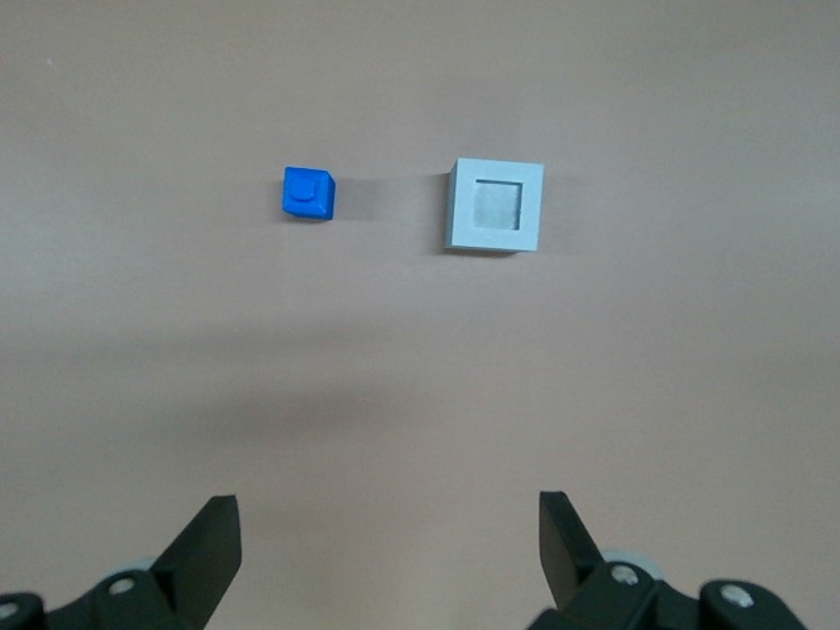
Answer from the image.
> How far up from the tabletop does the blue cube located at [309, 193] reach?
0.079 m
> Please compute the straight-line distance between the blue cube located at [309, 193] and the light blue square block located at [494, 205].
0.192 m
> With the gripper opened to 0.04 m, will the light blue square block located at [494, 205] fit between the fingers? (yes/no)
no
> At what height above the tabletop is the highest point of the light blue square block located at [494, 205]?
0.080 m
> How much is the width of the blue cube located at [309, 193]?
0.051 m
